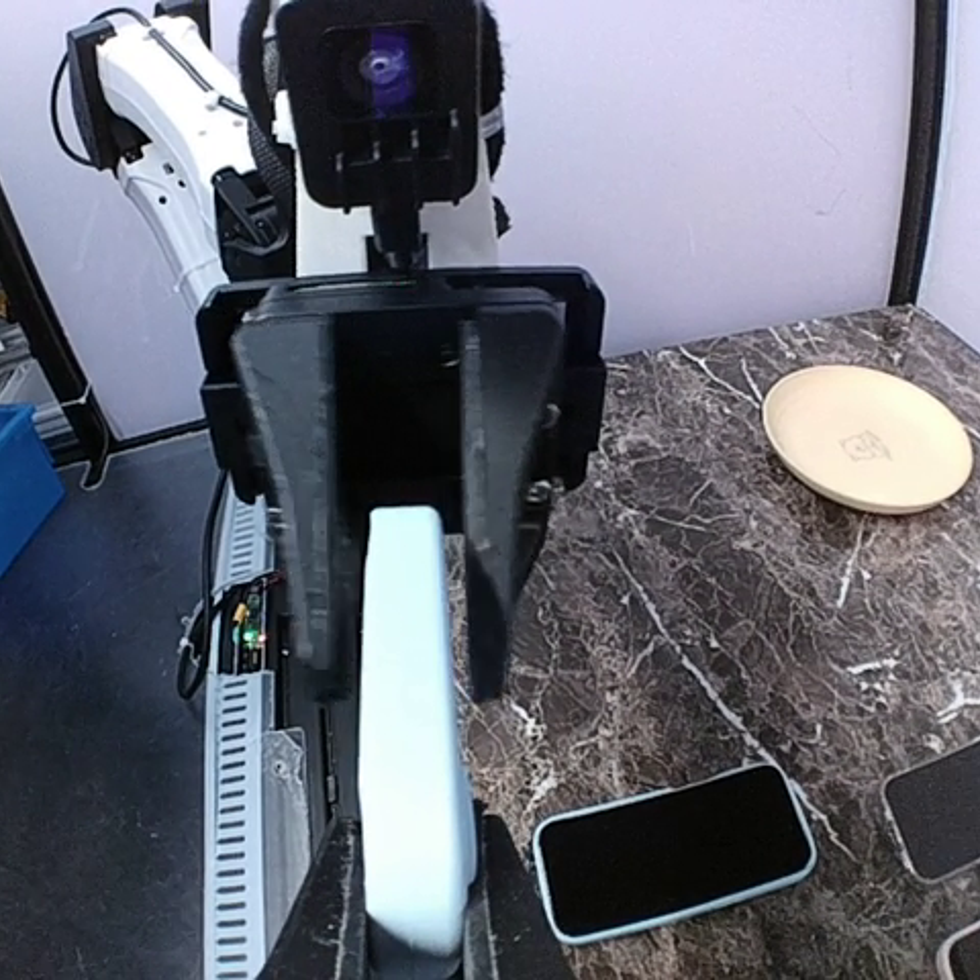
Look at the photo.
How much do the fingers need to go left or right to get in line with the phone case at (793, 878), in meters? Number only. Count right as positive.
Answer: +0.200
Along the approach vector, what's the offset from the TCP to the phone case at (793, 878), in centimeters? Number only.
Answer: 11.6
